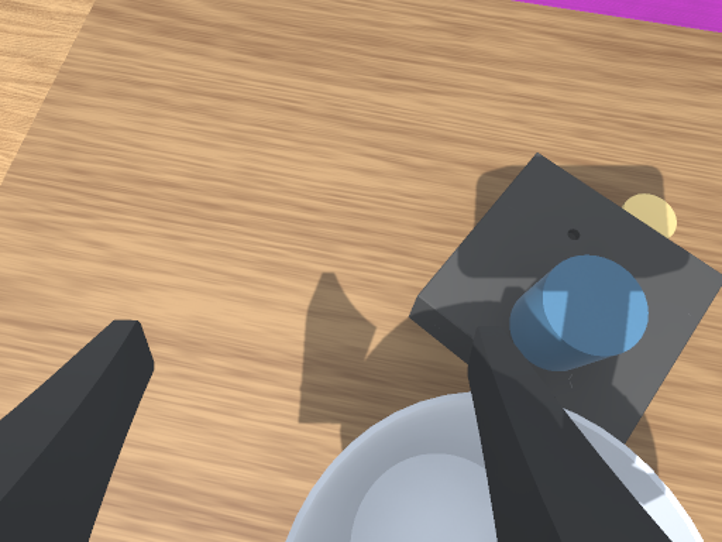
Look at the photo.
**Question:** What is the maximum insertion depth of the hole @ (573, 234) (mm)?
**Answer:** 3 millimeters

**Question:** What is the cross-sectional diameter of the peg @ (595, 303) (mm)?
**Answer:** 27 millimeters

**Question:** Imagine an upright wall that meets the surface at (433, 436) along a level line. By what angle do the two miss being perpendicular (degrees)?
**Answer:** 71 degrees

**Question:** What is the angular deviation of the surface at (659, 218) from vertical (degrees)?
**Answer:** 90 degrees

